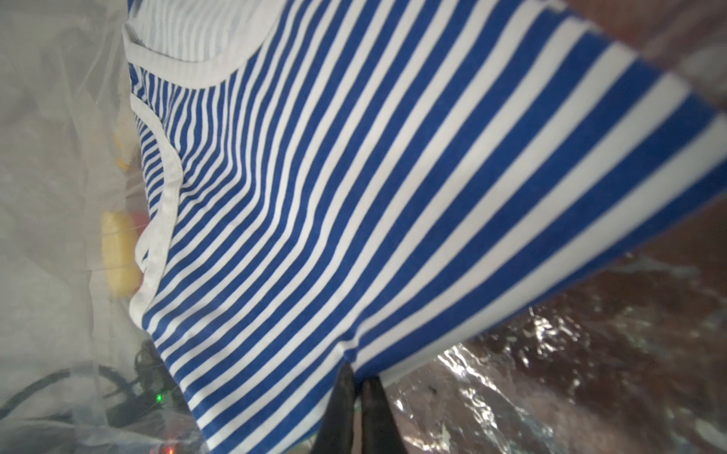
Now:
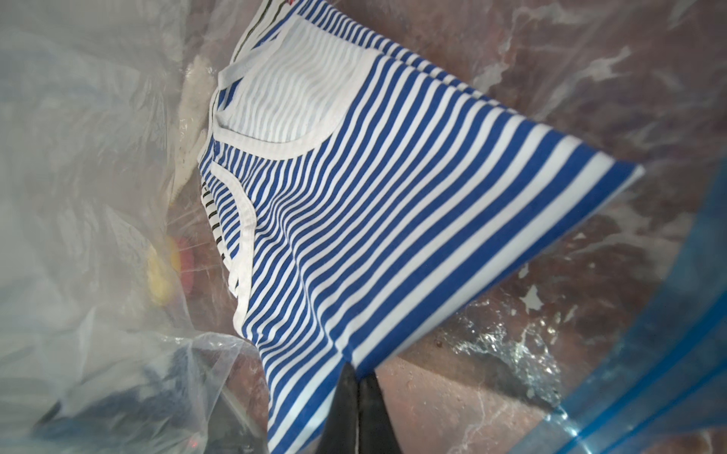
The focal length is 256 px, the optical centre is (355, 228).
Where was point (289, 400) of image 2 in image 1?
moved
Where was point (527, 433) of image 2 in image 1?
out of view
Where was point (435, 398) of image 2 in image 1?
out of view
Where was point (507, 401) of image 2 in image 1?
out of view
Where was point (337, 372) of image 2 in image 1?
moved
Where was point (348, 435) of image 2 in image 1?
on the gripper
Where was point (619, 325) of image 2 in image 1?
out of view
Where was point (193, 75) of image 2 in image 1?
out of view
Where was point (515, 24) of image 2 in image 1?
out of view
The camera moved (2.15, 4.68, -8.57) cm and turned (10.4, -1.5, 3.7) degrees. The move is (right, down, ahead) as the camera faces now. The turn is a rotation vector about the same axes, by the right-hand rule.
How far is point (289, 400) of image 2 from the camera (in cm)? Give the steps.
Same point in image 1: it moved, so can't triangulate
Depth ≈ 13.7 cm
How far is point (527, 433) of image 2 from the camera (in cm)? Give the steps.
Same point in image 1: out of view, so can't triangulate
Depth ≈ 13.8 cm
